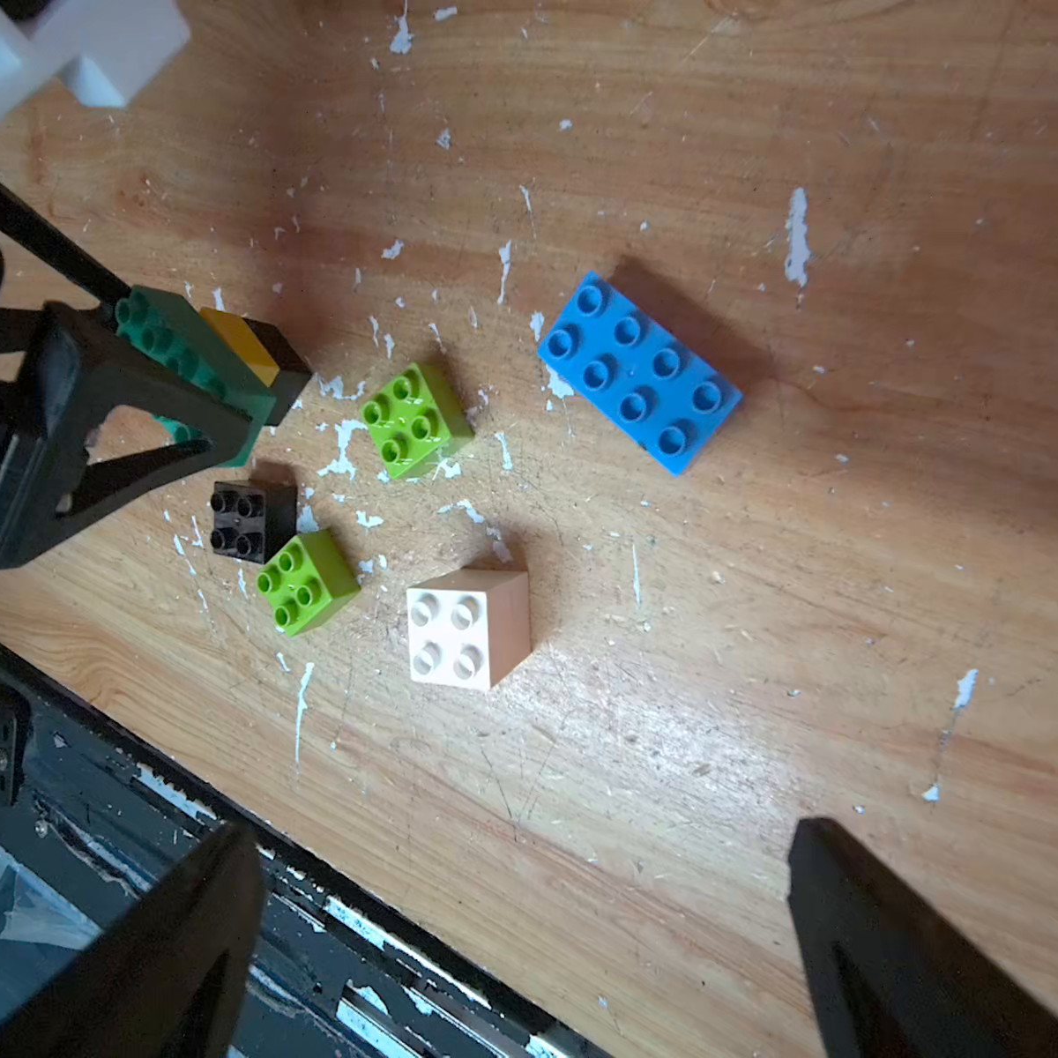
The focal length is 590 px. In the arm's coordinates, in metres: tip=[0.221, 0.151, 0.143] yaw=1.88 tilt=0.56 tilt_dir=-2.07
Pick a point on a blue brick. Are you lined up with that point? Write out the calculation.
Blue brick: pixel (661, 394)
Spot straight below the gripper: (671, 642)
Offset right in the image ≈ -0.002 m
Offset up in the image ≈ 0.080 m
Image right, in the arm's axes = (cos(yaw), sin(yaw)) = (cos(1.88), sin(1.88)) = (-0.304, 0.953)
Image up, in the arm's axes = (-sin(yaw), cos(yaw)) = (-0.953, -0.304)
Move = offset right · image right + offset up · image up = -0.002 · (-0.304, 0.953) + 0.080 · (-0.953, -0.304) = (-0.076, -0.026) m
Goal = tip + move = (0.221, 0.151) + (-0.076, -0.026) = (0.145, 0.125) m
Distance to move = √((-0.076)² + (-0.026)²) = 0.080 m
Lined up (within 0.02 m)? 0.080 ≥ 0.02, so no
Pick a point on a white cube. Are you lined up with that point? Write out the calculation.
White cube: pixel (467, 611)
Spot straight below the gripper: (671, 642)
Offset right in the image ≈ -0.062 m
Offset up in the image ≈ 0.013 m
Image right, in the arm's axes = (cos(yaw), sin(yaw)) = (cos(1.88), sin(1.88)) = (-0.304, 0.953)
Image up, in the arm's axes = (-sin(yaw), cos(yaw)) = (-0.953, -0.304)
Move = offset right · image right + offset up · image up = -0.062 · (-0.304, 0.953) + 0.013 · (-0.953, -0.304) = (0.006, -0.063) m
Goal = tip + move = (0.221, 0.151) + (0.006, -0.063) = (0.227, 0.088) m
Distance to move = √(0.006² + (-0.063)²) = 0.063 m
Lined up (within 0.02 m)? 0.063 ≥ 0.02, so no
